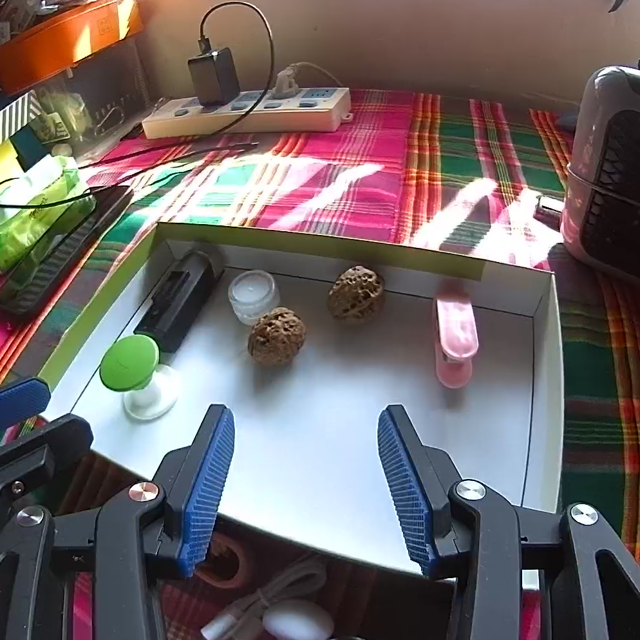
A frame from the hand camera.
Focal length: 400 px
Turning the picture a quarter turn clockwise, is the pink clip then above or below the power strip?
below

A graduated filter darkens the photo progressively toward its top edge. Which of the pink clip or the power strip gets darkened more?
the power strip

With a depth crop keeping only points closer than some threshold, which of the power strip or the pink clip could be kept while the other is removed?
the pink clip

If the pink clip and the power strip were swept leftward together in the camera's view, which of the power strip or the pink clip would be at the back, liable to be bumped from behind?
the pink clip

